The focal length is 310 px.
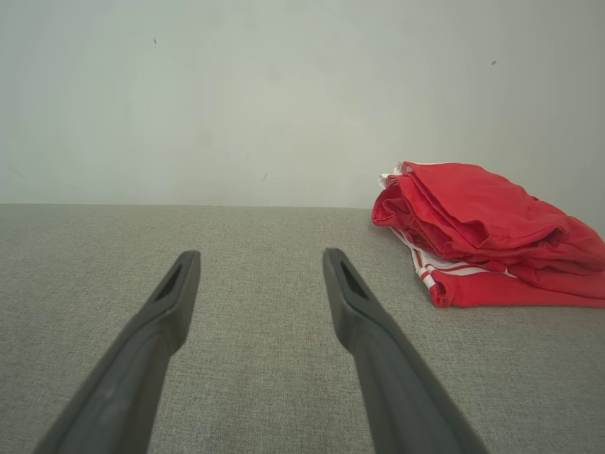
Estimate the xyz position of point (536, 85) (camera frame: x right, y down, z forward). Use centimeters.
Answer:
(37.2, -22.5, 53.3)

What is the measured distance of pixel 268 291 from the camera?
268mm

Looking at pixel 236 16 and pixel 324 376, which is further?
pixel 236 16

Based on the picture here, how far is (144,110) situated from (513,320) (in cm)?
62.3

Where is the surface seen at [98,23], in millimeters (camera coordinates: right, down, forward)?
(-346, -349, 511)

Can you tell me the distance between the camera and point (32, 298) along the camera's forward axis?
24.5 cm

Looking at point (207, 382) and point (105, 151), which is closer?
point (207, 382)

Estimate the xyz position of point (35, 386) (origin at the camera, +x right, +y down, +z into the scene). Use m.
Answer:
(-0.178, 0.106, 0.178)

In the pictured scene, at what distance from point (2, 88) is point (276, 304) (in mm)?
712

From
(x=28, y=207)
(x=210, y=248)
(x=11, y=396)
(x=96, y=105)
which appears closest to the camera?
(x=11, y=396)

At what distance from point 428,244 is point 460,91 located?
34.5 centimetres

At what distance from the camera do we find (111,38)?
1.701 ft

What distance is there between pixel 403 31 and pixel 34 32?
0.632 metres

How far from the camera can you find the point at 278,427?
6.68 inches

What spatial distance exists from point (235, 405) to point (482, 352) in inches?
6.96

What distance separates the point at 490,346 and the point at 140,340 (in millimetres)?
246

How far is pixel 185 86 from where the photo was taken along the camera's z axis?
1.783 feet

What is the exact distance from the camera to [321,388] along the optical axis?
192 mm

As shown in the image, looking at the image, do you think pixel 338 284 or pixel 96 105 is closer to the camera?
pixel 338 284

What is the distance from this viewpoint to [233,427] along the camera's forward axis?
168mm

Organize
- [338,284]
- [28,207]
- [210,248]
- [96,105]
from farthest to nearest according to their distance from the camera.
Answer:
[96,105] > [28,207] > [210,248] > [338,284]

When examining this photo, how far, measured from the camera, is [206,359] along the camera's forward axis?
20.4 cm

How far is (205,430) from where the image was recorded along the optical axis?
165 mm
